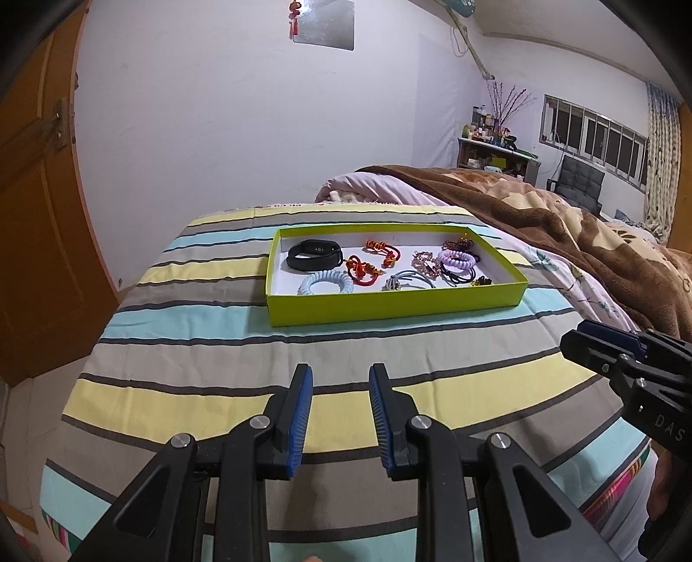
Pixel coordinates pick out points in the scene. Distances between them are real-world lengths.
Question: How far apart, point to point, are the spot at x=386, y=100 and the spot at x=267, y=155? A rough figure will do. Say it as you would aloud.
Answer: nine hundred millimetres

Question: please estimate depth for the spot at x=520, y=473
A rough figure will do. Say it as you would aloud.
Answer: fifty-one millimetres

Question: From the camera's point of view, is the spot at x=386, y=100 more than 2300 millimetres away? (yes/no)
Answer: no

Question: Is it the spot at x=535, y=141 or the spot at x=526, y=420 that's farther from the camera?
Answer: the spot at x=535, y=141

Question: Give the depth of the spot at x=286, y=376 relative to the camera. A rough figure will do. Say it as you would aloud.
Answer: one hundred ninety-two millimetres

Question: If I'm looking through this camera, how far away is the spot at x=363, y=338? A rough figure will do. Say it as you would aloud.
Answer: two hundred twenty-six millimetres

